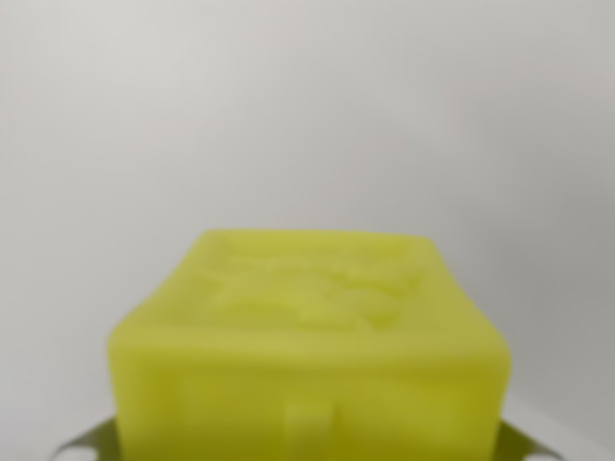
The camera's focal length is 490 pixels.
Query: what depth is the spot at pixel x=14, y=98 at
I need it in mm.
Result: 348 mm.
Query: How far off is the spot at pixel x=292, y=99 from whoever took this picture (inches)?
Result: 13.8 in.
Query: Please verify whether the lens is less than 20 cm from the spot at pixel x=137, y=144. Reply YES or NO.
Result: NO.
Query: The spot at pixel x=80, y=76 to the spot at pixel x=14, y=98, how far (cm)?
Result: 5.1 cm.
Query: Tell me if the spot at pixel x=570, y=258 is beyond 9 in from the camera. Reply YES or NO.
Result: YES.
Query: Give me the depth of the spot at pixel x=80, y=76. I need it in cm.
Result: 34.5 cm.
